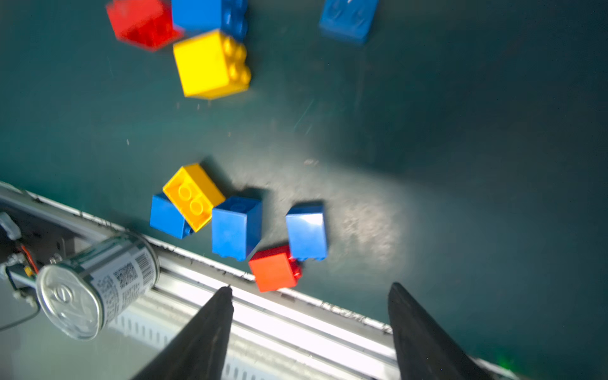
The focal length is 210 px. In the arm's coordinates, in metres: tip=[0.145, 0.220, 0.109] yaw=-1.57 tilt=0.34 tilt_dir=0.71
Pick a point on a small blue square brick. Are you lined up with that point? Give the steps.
Small blue square brick: at (237, 215)
Going straight down, the gripper lands at: (327, 214)
Gap right in the picture ≈ -0.071 m
Gap up in the picture ≈ 0.003 m
Picture right, in the arm's axes = (cos(yaw), sin(yaw)) = (cos(-1.57), sin(-1.57)) = (0.001, -1.000)
Picture up, in the arm's axes = (-sin(yaw), cos(yaw)) = (1.000, 0.001)
Move = gap right × picture right + gap up × picture up = -0.071 × (0.001, -1.000) + 0.003 × (1.000, 0.001) = (0.003, 0.071) m
Goal = tip + move = (0.145, 0.220) + (0.003, 0.071) = (0.148, 0.291) m
Length of the move = √(0.003² + 0.071²) = 0.071 m
Lined up (within 0.02 m)? 0.071 ≥ 0.02, so no
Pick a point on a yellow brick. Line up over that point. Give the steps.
Yellow brick: at (210, 56)
Going straight down, the gripper lands at: (327, 214)
Gap right in the picture ≈ -0.083 m
Gap up in the picture ≈ 0.115 m
Picture right, in the arm's axes = (cos(yaw), sin(yaw)) = (cos(-1.57), sin(-1.57)) = (0.001, -1.000)
Picture up, in the arm's axes = (-sin(yaw), cos(yaw)) = (1.000, 0.001)
Move = gap right × picture right + gap up × picture up = -0.083 × (0.001, -1.000) + 0.115 × (1.000, 0.001) = (0.115, 0.083) m
Goal = tip + move = (0.145, 0.220) + (0.115, 0.083) = (0.260, 0.303) m
Length of the move = √(0.115² + 0.083²) = 0.142 m
Lined up before the move (within 0.02 m)? 0.142 ≥ 0.02, so no
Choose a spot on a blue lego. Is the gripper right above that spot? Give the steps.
Blue lego: at (167, 220)
Going straight down, the gripper lands at: (327, 214)
Gap right in the picture ≈ -0.154 m
Gap up in the picture ≈ -0.015 m
Picture right, in the arm's axes = (cos(yaw), sin(yaw)) = (cos(-1.57), sin(-1.57)) = (0.001, -1.000)
Picture up, in the arm's axes = (-sin(yaw), cos(yaw)) = (1.000, 0.001)
Move = gap right × picture right + gap up × picture up = -0.154 × (0.001, -1.000) + (-0.015) × (1.000, 0.001) = (-0.015, 0.154) m
Goal = tip + move = (0.145, 0.220) + (-0.015, 0.154) = (0.130, 0.374) m
Length of the move = √((-0.015)² + 0.154²) = 0.155 m
Lined up (within 0.02 m)? 0.155 ≥ 0.02, so no
